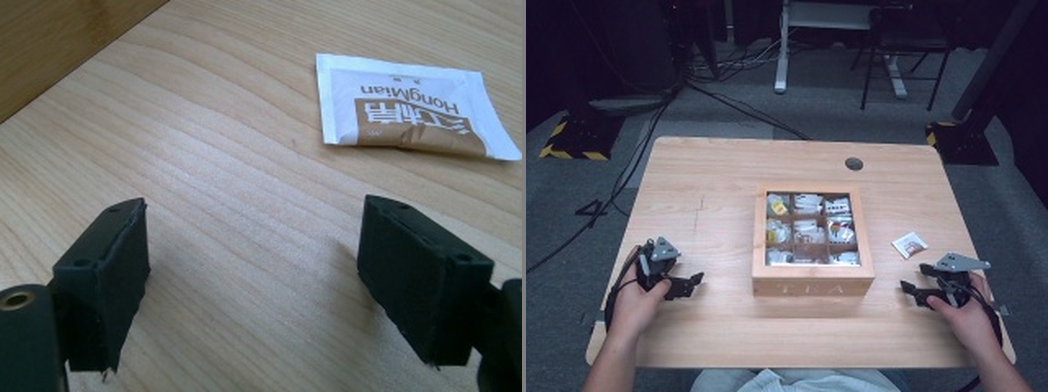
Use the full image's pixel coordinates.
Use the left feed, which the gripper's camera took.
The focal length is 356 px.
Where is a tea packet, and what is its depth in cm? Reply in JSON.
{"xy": [414, 107], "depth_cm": 12.7}
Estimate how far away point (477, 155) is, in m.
0.121
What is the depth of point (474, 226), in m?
0.112
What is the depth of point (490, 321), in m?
0.060
